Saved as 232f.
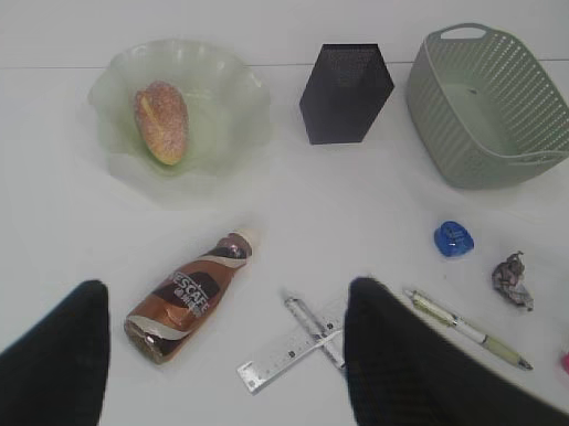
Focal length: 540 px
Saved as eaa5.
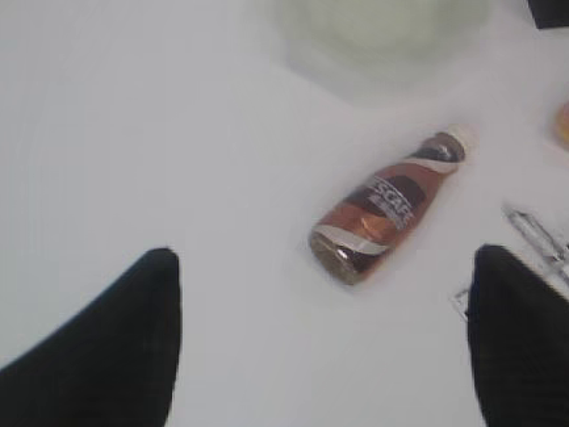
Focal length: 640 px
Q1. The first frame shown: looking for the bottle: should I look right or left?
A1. left

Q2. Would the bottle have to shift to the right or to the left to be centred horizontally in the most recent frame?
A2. left

